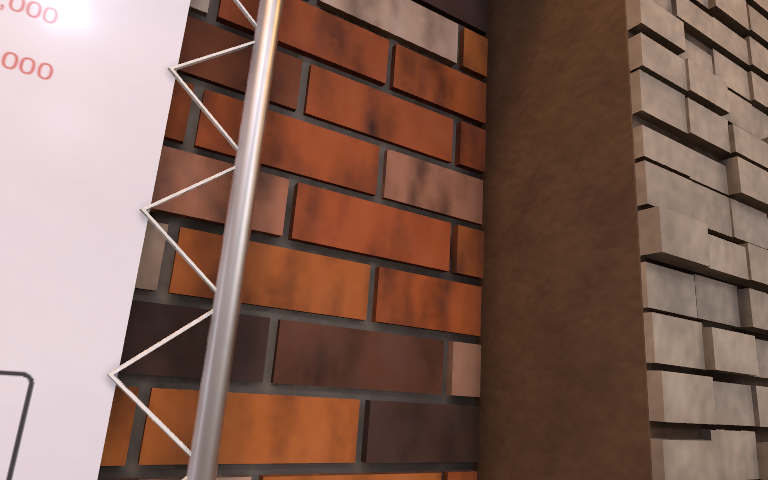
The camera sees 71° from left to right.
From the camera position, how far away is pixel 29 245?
1.226ft

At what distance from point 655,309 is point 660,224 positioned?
0.07 meters

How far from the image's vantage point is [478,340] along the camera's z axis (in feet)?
2.02

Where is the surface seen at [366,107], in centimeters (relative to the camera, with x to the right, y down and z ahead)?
(-1.9, -14.6, 59.1)

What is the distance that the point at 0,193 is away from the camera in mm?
371

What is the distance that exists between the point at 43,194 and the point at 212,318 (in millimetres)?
149

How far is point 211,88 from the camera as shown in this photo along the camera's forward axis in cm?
50.7

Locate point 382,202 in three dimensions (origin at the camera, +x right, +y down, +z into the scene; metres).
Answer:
(-0.002, -0.041, 0.586)

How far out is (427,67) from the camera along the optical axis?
0.65 meters

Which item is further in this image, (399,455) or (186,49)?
(399,455)

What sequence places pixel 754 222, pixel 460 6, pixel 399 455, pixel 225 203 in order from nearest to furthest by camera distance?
pixel 225 203
pixel 399 455
pixel 754 222
pixel 460 6

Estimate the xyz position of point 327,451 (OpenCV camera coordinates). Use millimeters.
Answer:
(-52, 195, 493)

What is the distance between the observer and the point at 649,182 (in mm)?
473

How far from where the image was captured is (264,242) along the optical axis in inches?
19.93

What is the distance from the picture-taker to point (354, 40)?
0.60 metres

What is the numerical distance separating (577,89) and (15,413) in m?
0.56

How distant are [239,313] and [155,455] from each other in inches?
5.09

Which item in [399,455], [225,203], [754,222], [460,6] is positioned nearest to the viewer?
[225,203]

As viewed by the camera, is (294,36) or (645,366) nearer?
(645,366)

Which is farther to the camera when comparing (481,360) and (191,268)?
(481,360)

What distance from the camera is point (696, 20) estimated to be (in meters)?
0.58

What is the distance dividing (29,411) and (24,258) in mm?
103

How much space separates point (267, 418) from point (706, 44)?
0.61 meters
